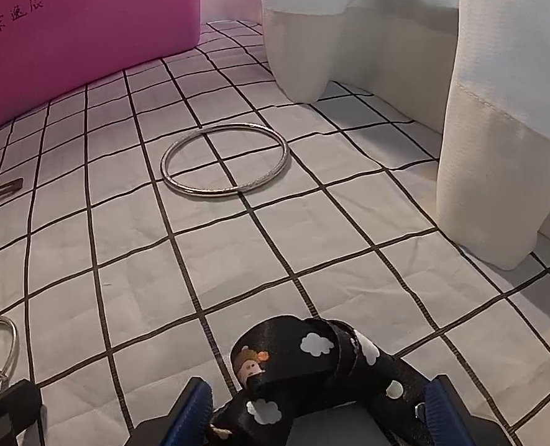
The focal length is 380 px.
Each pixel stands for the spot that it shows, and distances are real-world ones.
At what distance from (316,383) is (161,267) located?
9.3cm

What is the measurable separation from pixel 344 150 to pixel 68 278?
16.2 cm

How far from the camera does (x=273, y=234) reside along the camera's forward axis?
172 millimetres

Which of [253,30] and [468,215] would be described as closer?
[468,215]

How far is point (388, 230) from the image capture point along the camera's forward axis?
0.563 feet

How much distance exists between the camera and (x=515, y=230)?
14.1 centimetres

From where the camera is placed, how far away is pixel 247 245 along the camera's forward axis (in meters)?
0.17

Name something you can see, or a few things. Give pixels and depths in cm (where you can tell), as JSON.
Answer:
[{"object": "pink plastic bin", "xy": [56, 17], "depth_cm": 26.1}, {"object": "plain silver ring bangle", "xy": [218, 188]}]

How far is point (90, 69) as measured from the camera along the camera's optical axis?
31.9 cm

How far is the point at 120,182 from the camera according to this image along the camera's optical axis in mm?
209

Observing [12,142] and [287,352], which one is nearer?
[287,352]

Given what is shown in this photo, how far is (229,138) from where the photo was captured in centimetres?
23.3

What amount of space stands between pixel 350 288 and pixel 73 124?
0.26 metres

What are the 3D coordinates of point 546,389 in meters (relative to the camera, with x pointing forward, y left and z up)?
(0.109, -0.104, -0.060)

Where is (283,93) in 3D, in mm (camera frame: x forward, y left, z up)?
(280, -5, 99)

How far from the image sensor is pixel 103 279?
158 mm

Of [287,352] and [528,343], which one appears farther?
[528,343]

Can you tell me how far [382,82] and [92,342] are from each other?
10.08 inches
